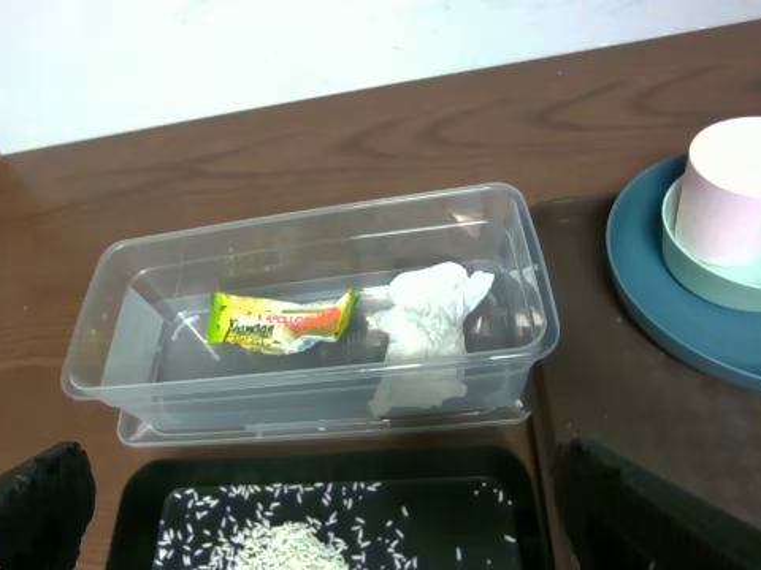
If the cup at (753, 168) were knocked straight sideways toward the closer of the photo's left and right edges, which edge would it head for, right or left?
right
If you average the pixel positions of the yellow-green-orange snack wrapper at (275, 326) and the cup at (753, 168), is the result to the right or left of the yellow-green-orange snack wrapper at (275, 326)?
right
If a pointer landed on the white tissue at (433, 293) when it was meant for the yellow-green-orange snack wrapper at (275, 326), which direction would correct it, right or left?
left
When listing objects in order starting from the image's left edge, does the white tissue at (433, 293) come after or before the gripper?
after
